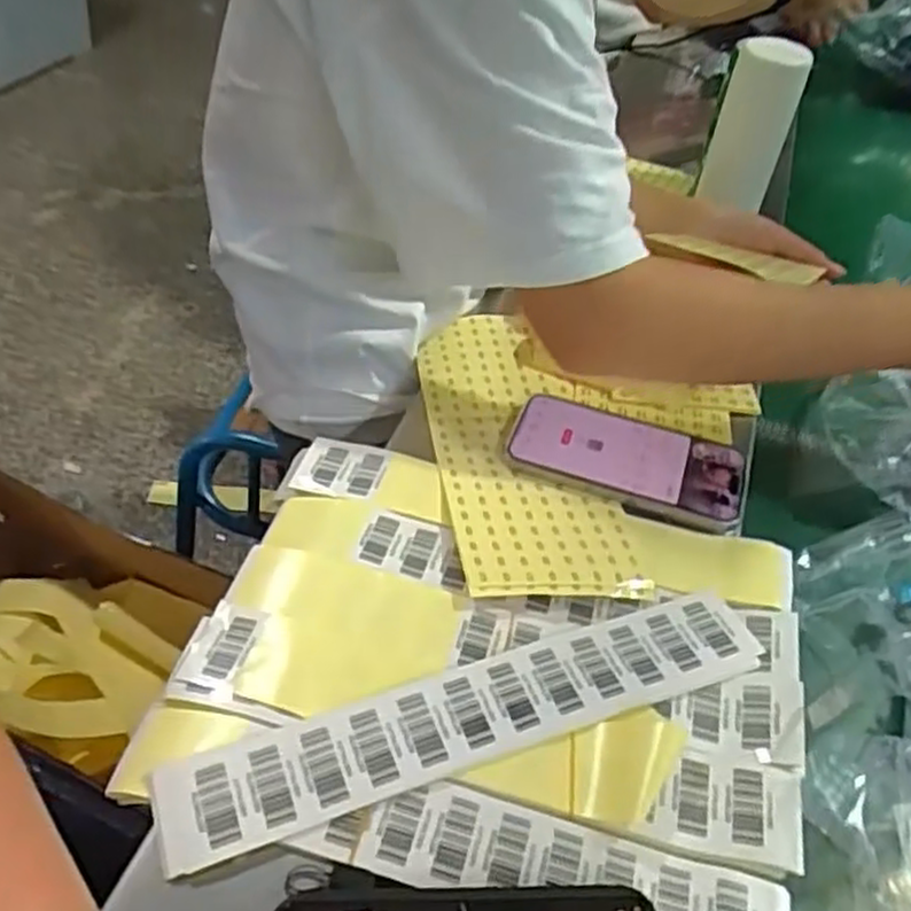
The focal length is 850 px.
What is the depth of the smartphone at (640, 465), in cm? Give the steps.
Edges: (511, 429), (742, 496)
Physical span across the line of sight ≈ 16.7 cm
Span in the image = √((742 - 511)² + (496 - 429)²) = 241 px
Distance from the camera = focal length · physical span / span in the image = 850 · 16.7 / 241 = 58.9 cm
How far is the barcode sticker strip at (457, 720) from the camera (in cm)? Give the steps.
Edges: (156, 828), (738, 616)
Physical span across the line of sight ≈ 32.1 cm
Span in the image = √((738 - 156)² + (828 - 616)²) = 619 px
Distance from the camera = focal length · physical span / span in the image = 850 · 32.1 / 619 = 44.1 cm
